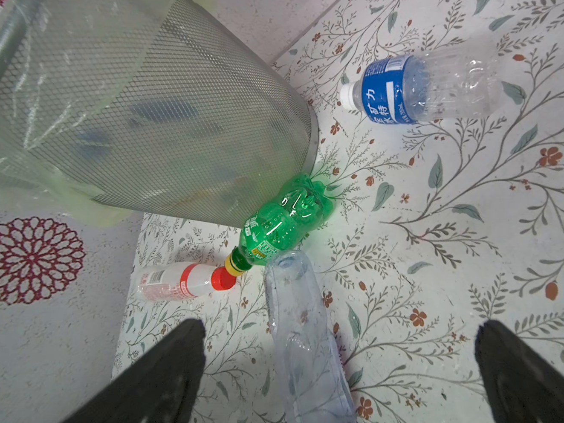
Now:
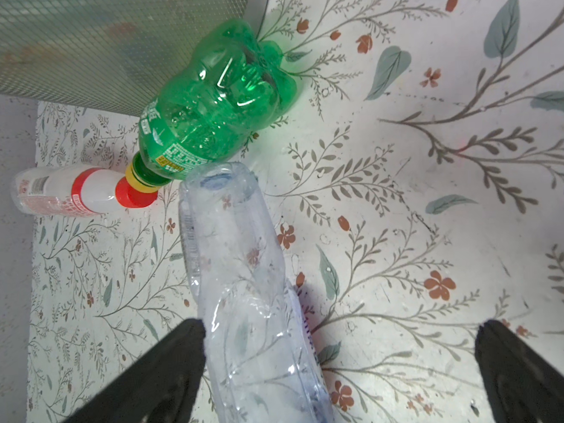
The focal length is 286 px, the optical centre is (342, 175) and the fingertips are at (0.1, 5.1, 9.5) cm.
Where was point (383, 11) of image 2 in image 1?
[378, 164]
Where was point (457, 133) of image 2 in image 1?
[419, 227]
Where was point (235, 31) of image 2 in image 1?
[301, 179]
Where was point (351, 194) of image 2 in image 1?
[366, 266]
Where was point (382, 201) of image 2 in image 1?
[383, 269]
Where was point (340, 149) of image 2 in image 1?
[359, 240]
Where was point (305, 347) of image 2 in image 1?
[340, 375]
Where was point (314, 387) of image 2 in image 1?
[346, 406]
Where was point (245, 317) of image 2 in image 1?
[298, 363]
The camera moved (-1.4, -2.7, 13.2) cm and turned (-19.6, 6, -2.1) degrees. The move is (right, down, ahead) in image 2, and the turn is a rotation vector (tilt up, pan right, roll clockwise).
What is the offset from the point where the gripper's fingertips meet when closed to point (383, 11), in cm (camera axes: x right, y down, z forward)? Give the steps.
Same point in image 1: (378, 164)
Lens distortion: small, but non-square pixels can throw off triangulation
Depth ≈ 17.5 cm
Right of the camera ≈ 2.5 cm
Down from the camera ≈ -9.4 cm
From the fingertips = (right, down, depth) - fingertips = (2.5, -9.4, 17.5) - (0.1, 5.1, 9.5) = (2.4, -14.5, 8.0) cm
Between the fingers? no
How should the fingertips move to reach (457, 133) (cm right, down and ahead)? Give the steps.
Same point in image 1: (419, 227)
Lens distortion: small
Corrected for the turn = (419, 227) rotated by (19.6, -6, 2.1) degrees = (387, 130)
Parallax in x = 387 - 457 = -70 px
Pixels from centre = 387 - 342 = 45 px
Depth = (focal length · move right - pixels from centre · move ahead) / parallax = (286 · (-1.4) - 45 · 13.2) / (-70) = (-400.4 - 594) / (-70) = -994.4 / (-70) = 14.2 cm
Right of the camera ≈ 5.7 cm
Down from the camera ≈ -1.9 cm
From the fingertips = (right, down, depth) - fingertips = (5.7, -1.9, 14.2) - (0.1, 5.1, 9.5) = (5.6, -7.0, 4.7) cm
Between the fingers? no
